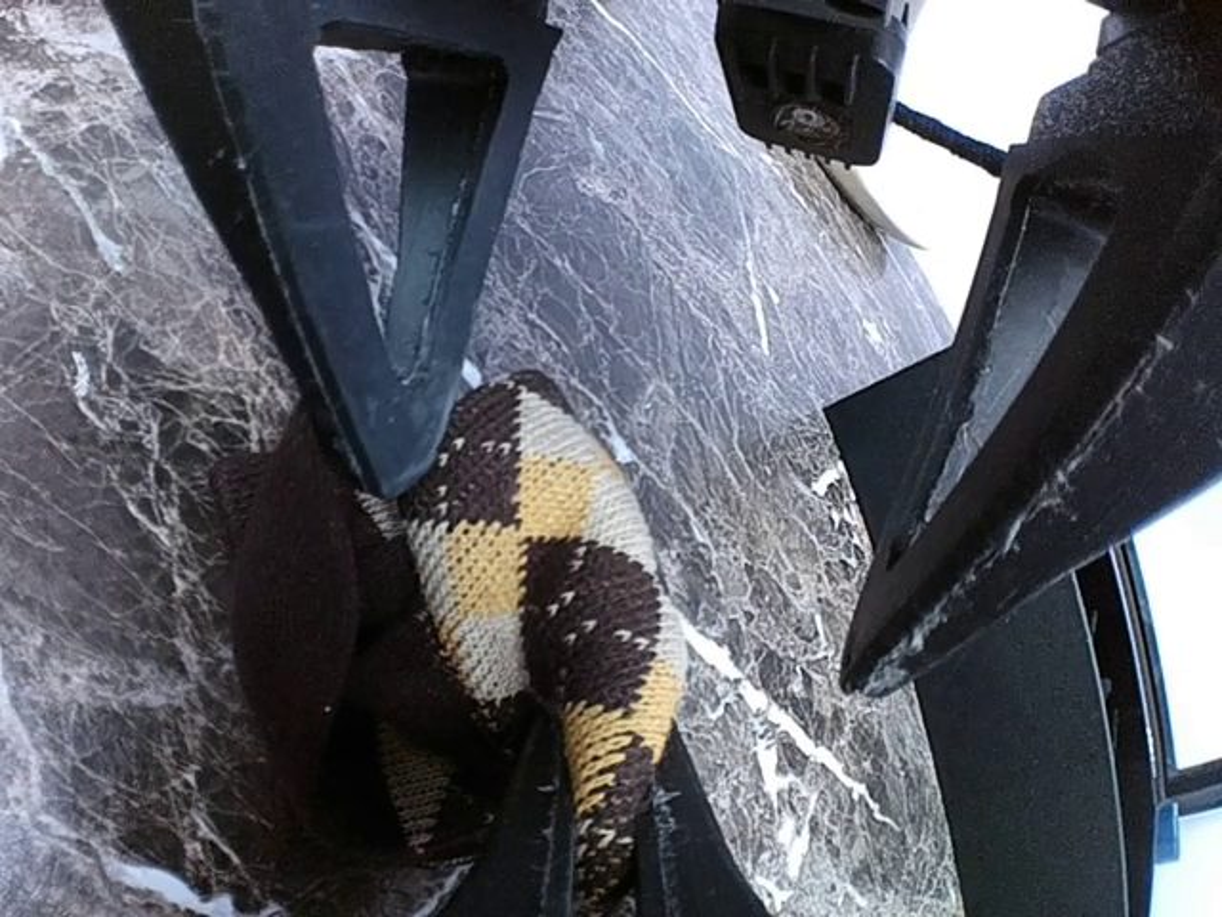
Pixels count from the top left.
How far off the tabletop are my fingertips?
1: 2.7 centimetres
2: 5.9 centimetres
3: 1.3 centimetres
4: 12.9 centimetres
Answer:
1
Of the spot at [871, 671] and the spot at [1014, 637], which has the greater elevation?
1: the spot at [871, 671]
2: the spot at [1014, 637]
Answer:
1
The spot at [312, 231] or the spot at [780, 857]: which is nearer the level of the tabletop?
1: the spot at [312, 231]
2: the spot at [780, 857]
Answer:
2
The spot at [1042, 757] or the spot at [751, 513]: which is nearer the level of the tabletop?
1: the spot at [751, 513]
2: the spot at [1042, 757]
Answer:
1
